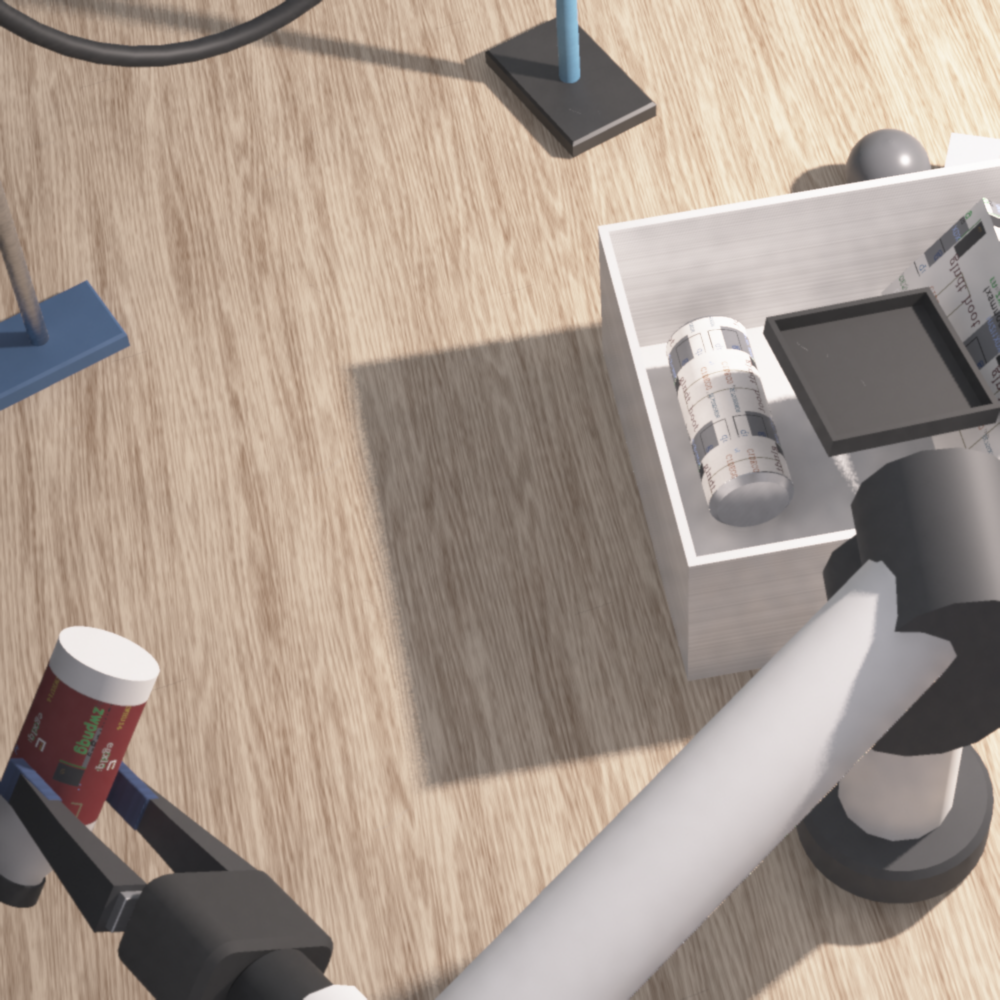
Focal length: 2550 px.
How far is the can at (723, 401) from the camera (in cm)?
166.0
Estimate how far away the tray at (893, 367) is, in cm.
158.7
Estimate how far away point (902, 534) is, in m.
1.223
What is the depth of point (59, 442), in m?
1.645
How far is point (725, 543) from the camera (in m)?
1.565
